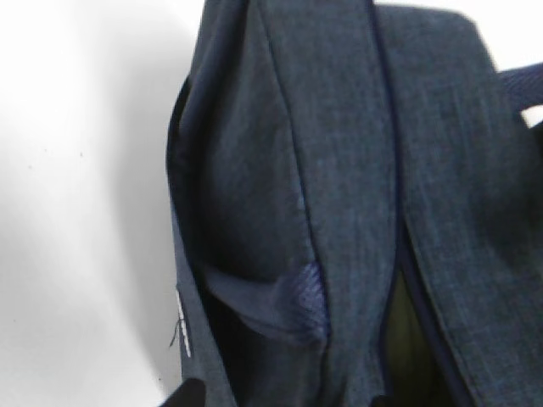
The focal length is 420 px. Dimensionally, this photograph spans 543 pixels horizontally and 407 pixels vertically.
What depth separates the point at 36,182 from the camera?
0.327 m

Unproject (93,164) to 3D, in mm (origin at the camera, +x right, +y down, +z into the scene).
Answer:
(-146, -20, 345)

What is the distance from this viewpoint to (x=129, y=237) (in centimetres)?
33.4

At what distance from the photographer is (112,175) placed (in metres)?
0.346

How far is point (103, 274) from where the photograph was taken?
32.0cm

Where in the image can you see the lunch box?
(409, 326)

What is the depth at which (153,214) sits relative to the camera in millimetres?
346

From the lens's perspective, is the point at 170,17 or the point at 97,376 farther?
the point at 170,17

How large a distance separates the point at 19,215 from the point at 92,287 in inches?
3.01

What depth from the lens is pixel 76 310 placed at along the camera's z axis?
0.306m

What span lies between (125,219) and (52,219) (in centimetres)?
5.3

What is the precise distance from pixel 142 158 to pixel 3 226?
0.113 m

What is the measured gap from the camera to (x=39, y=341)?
0.294 m

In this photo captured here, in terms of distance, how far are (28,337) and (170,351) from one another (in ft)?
0.322

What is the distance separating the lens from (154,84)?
0.386 metres

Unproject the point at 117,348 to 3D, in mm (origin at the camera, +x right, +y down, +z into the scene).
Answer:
(-112, 115, 307)
